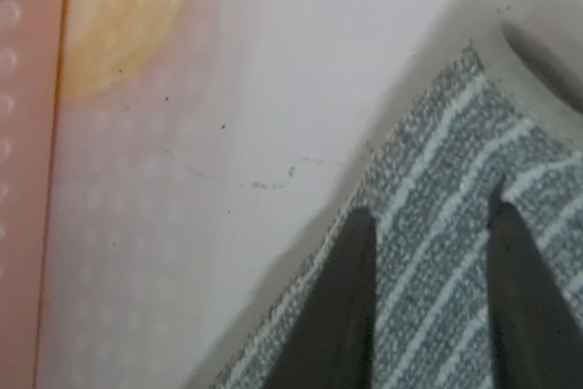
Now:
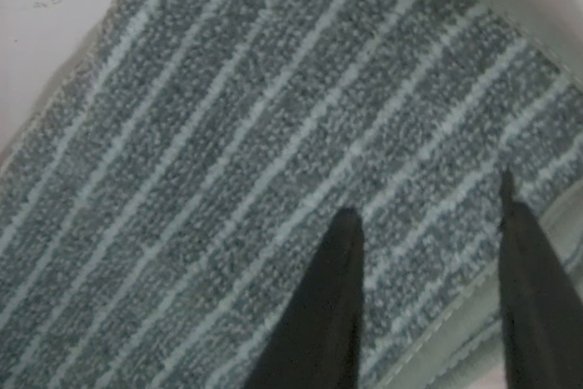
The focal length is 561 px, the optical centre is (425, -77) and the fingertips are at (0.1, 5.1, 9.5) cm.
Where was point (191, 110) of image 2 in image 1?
[423, 316]
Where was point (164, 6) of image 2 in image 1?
[396, 227]
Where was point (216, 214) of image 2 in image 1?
out of view
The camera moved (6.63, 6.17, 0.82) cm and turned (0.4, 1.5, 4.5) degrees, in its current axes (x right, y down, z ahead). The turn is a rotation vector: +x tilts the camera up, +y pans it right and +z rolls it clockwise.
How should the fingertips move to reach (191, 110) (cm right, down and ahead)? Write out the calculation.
Match in image 1: (423, 316)
Lens distortion: small
Corrected for the turn = (423, 316) rotated by (-0.4, -1.5, -4.5) degrees = (439, 321)
Disparity in x = 439 - 191 = 248 px
Pixels from centre = 439 - 425 = 14 px
Depth = (focal length * move right - pixels from centre * move ahead) / disparity = (561 * 6.63 - 14 * 0.82) / 248 = (3719.43 - 11.48) / 248 = 3707.95 / 248 = 15.0 cm
Right of the camera ≈ -6.3 cm
Down from the camera ≈ 4.7 cm
From the fingertips = (right, down, depth) - fingertips = (-6.3, 4.7, 15.0) - (0.1, 5.1, 9.5) = (-6.4, -0.4, 5.5) cm
Would closing now pinch that exact spot? no
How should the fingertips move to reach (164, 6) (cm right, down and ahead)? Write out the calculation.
Match in image 1: (396, 227)
Lens distortion: small
Corrected for the turn = (396, 227) rotated by (-0.4, -1.5, -4.5) degrees = (405, 234)
Disparity in x = 405 - 164 = 241 px
Pixels from centre = 405 - 425 = -20 px
Depth = (focal length * move right - pixels from centre * move ahead) / disparity = (561 * 6.63 - (-20) * 0.82) / 241 = (3719.43 - (-16.4)) / 241 = 3735.83 / 241 = 15.5 cm
Right of the camera ≈ -7.2 cm
Down from the camera ≈ 2.1 cm
From the fingertips = (right, down, depth) - fingertips = (-7.2, 2.1, 15.5) - (0.1, 5.1, 9.5) = (-7.3, -3.0, 6.0) cm
Would closing now pinch that exact spot? no
